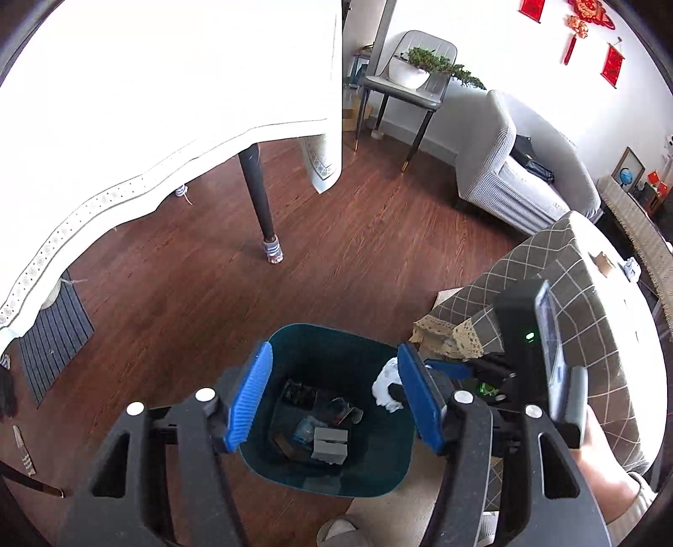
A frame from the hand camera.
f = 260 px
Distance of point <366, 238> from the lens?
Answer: ~35.5 inches.
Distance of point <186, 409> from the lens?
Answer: ~2.7 inches.
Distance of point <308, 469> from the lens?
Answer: ~16.5 inches.
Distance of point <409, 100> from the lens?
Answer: ~39.3 inches.
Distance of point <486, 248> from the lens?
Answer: ~41.0 inches.
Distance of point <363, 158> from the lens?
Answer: ~50.5 inches.
